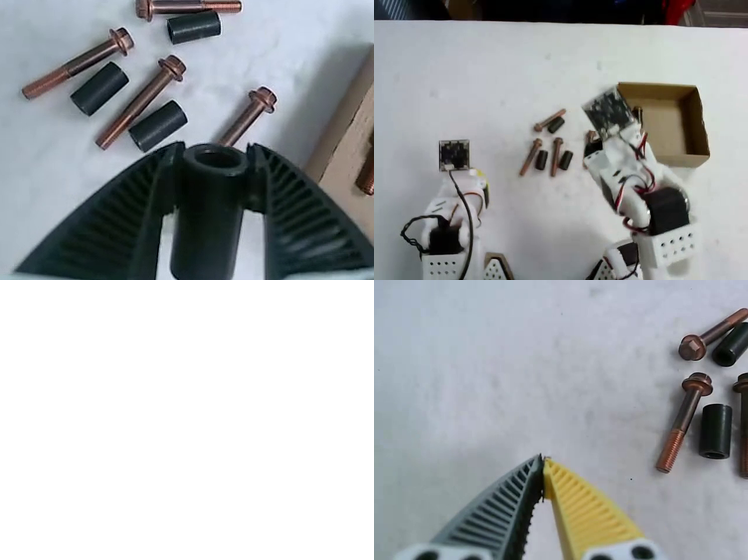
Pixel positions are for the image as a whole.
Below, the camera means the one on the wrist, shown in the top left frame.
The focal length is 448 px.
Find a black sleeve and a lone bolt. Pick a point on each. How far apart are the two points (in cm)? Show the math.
Black sleeve: at (208, 232), depth: about 12.2 cm
Lone bolt: at (248, 115), depth: about 29.4 cm
Offset across the image: about 2.7 cm
Depth offset = 29.4 - 12.2 = 17.2 cm
Distance = sqrt(offset across the image^2 + depth offset^2) = sqrt(2.7^2 + 17.2^2) = 17.4 cm
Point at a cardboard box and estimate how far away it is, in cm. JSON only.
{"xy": [352, 111], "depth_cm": 27.2}
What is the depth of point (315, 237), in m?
0.091
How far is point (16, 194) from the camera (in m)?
0.261
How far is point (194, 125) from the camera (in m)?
0.295
